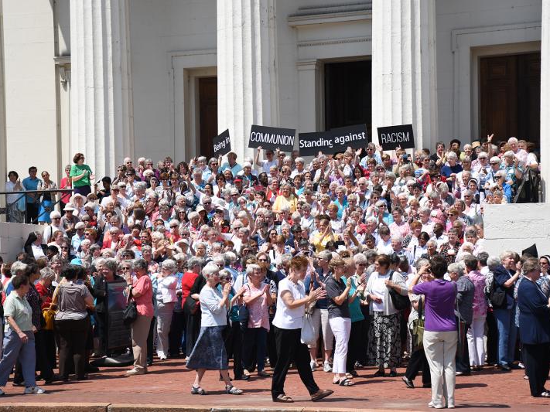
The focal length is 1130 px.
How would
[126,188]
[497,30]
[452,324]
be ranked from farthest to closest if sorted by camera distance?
[497,30]
[126,188]
[452,324]

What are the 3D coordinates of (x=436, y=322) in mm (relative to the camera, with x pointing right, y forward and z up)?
(1828, 12817, -1320)

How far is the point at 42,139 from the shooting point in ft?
102

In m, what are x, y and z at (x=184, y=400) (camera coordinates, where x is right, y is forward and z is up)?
(-1.07, 13.45, -2.30)

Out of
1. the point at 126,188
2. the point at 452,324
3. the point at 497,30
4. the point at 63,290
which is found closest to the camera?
the point at 452,324

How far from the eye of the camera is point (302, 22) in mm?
29371

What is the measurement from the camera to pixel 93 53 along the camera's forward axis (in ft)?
83.5

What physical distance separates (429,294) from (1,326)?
7.19 meters

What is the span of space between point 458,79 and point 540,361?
15.8m

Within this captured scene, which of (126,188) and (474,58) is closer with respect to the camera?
(126,188)

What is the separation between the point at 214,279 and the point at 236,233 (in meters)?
4.76

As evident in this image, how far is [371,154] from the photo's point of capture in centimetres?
2204

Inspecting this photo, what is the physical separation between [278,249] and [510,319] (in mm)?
3838

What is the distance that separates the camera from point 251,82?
2433cm

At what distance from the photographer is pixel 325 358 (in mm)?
15824

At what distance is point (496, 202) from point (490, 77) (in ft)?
34.4

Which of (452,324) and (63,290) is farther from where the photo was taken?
(63,290)

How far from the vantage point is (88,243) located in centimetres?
1926

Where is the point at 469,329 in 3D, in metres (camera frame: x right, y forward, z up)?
(2.67, 15.56, -1.70)

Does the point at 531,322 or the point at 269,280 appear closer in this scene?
the point at 531,322

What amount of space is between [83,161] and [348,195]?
678cm

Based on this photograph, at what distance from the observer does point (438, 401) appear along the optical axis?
1250 centimetres

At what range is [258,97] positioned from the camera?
24331 mm
